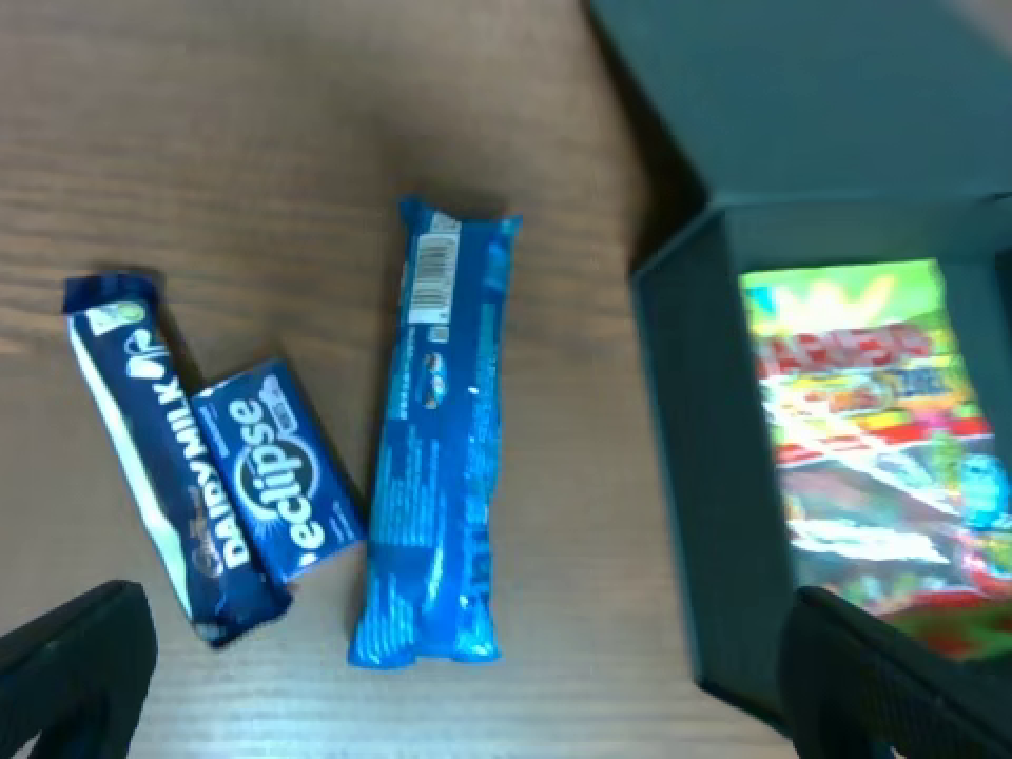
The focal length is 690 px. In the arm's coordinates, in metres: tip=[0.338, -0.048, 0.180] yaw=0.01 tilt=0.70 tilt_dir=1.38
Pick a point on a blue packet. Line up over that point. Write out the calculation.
Blue packet: at (429, 557)
Where the gripper would land: (383, 567)
Error right in the image ≈ 0.015 m
Error up in the image ≈ 0.004 m
Image right, in the arm's axes = (cos(yaw), sin(yaw)) = (cos(0.01), sin(0.01)) = (1.000, 0.010)
Image up, in the arm's axes = (-sin(yaw), cos(yaw)) = (-0.010, 1.000)
Move = error right × image right + error up × image up = 0.015 × (1.000, 0.010) + 0.004 × (-0.010, 1.000) = (0.015, 0.004) m
Goal = tip + move = (0.338, -0.048) + (0.015, 0.004) = (0.353, -0.044) m
Distance to move = √(0.015² + 0.004²) = 0.016 m
Already lined up (within 0.02 m)? 0.016 < 0.02, so yes
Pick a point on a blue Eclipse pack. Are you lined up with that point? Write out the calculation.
Blue Eclipse pack: at (283, 477)
Where the gripper would land: (383, 567)
Error right in the image ≈ -0.038 m
Error up in the image ≈ 0.032 m
Image right, in the arm's axes = (cos(yaw), sin(yaw)) = (cos(0.01), sin(0.01)) = (1.000, 0.010)
Image up, in the arm's axes = (-sin(yaw), cos(yaw)) = (-0.010, 1.000)
Move = error right × image right + error up × image up = -0.038 × (1.000, 0.010) + 0.032 × (-0.010, 1.000) = (-0.038, 0.032) m
Goal = tip + move = (0.338, -0.048) + (-0.038, 0.032) = (0.300, -0.016) m
Distance to move = √((-0.038)² + 0.032²) = 0.050 m
Lined up (within 0.02 m)? 0.050 ≥ 0.02, so no
